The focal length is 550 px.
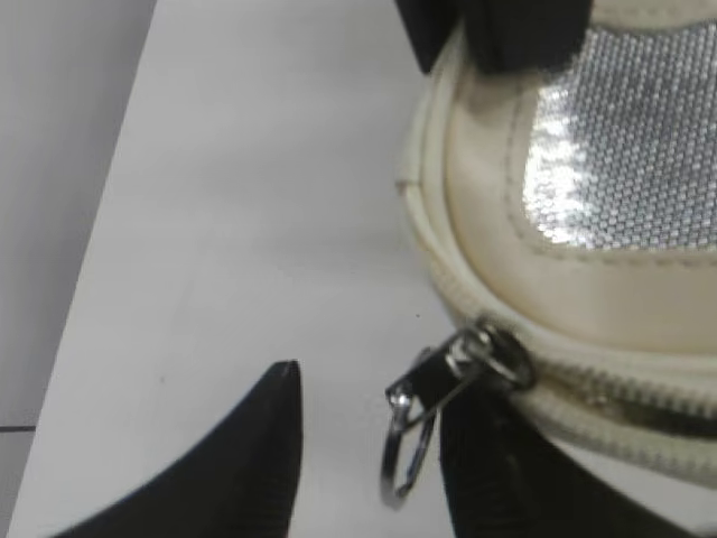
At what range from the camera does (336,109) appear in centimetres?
29.5

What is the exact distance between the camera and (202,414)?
27.5 centimetres

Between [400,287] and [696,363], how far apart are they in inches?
7.06

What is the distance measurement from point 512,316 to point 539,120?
1.36 inches

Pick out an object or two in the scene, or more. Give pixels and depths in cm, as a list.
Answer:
- silver slider [484,351]: 8.0 cm

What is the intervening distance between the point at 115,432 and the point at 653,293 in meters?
0.292

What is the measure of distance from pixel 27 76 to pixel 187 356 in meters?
0.206

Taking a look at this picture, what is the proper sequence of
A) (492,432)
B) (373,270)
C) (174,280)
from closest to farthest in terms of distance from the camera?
(492,432)
(373,270)
(174,280)

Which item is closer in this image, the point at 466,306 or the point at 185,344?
the point at 466,306

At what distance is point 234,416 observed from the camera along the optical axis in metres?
0.092

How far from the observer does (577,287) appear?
0.264 ft

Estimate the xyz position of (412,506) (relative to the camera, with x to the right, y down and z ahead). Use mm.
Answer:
(21, 101, 219)

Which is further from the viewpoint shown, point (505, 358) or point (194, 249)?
point (194, 249)

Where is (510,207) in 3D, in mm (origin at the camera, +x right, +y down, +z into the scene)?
(24, -7, 89)

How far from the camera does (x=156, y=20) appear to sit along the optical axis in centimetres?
38.3

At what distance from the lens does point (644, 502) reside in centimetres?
18.8

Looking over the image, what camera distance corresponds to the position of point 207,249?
304 mm

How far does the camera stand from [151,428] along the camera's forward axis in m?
0.286
